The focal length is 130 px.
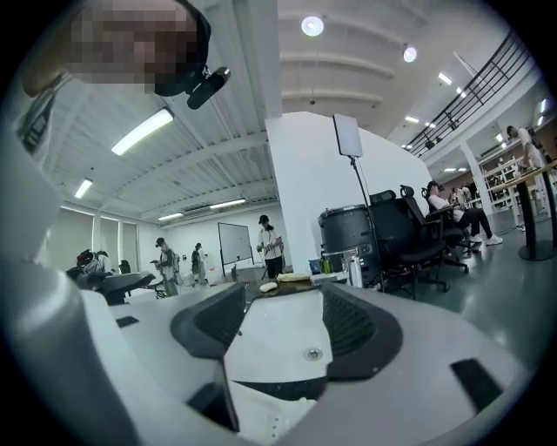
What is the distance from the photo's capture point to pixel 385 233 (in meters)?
1.21

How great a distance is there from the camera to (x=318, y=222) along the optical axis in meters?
1.62

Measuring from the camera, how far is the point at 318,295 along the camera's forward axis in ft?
1.71

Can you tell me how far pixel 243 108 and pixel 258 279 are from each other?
232.0cm

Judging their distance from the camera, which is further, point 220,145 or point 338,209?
point 220,145

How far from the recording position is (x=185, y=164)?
2.14 m

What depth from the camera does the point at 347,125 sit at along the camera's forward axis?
1.01m

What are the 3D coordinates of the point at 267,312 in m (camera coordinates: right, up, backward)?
(-0.042, -0.369, -0.451)

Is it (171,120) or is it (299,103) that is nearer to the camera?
(171,120)

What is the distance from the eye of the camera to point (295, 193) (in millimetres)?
1424

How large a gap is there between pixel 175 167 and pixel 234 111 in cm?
163.6

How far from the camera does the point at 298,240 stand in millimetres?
1361

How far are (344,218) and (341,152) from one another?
715mm

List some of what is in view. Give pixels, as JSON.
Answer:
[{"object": "perforated dish", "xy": [266, 413]}]

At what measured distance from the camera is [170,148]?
1856mm

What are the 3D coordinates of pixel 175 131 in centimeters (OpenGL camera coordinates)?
(-166.8, 140.1, -157.2)

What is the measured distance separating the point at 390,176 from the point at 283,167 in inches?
90.87
